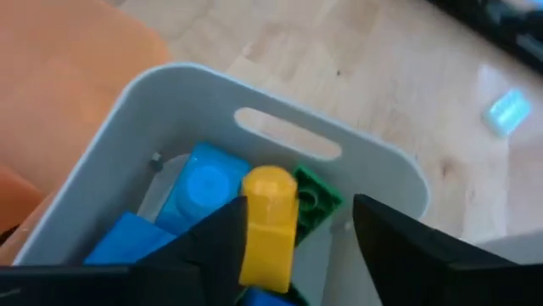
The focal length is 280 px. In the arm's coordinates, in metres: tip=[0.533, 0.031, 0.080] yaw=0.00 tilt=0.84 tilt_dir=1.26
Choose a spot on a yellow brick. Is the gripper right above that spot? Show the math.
Yellow brick: at (271, 223)
Spot straight below the gripper: (282, 214)
Error right in the image: about -0.004 m
Error up in the image: about -0.004 m
Image right, in the arm's axes = (cos(yaw), sin(yaw)) = (cos(0.00), sin(0.00)) = (1.000, 0.000)
Image up, in the arm's axes = (-sin(yaw), cos(yaw)) = (0.000, 1.000)
Move = error right * image right + error up * image up = -0.004 * (1.000, 0.000) + (-0.004) * (0.000, 1.000) = (-0.004, -0.004) m
New position = tip + move = (0.533, 0.031) + (-0.004, -0.004) = (0.529, 0.027) m
Distance to move = sqrt((-0.004)^2 + (-0.004)^2) = 0.006 m
Lined up (within 0.02 m)? 0.006 < 0.02, so yes
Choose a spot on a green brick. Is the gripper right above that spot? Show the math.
Green brick: at (311, 201)
Spot straight below the gripper: (282, 214)
Error right in the image: about 0.021 m
Error up in the image: about 0.011 m
Image right, in the arm's axes = (cos(yaw), sin(yaw)) = (cos(0.00), sin(0.00)) = (1.000, 0.000)
Image up, in the arm's axes = (-sin(yaw), cos(yaw)) = (0.000, 1.000)
Move = error right * image right + error up * image up = 0.021 * (1.000, 0.000) + 0.011 * (0.000, 1.000) = (0.021, 0.011) m
New position = tip + move = (0.533, 0.031) + (0.021, 0.011) = (0.554, 0.042) m
Distance to move = sqrt(0.021^2 + 0.011^2) = 0.024 m
Lined up (within 0.02 m)? 0.024 >= 0.02, so no
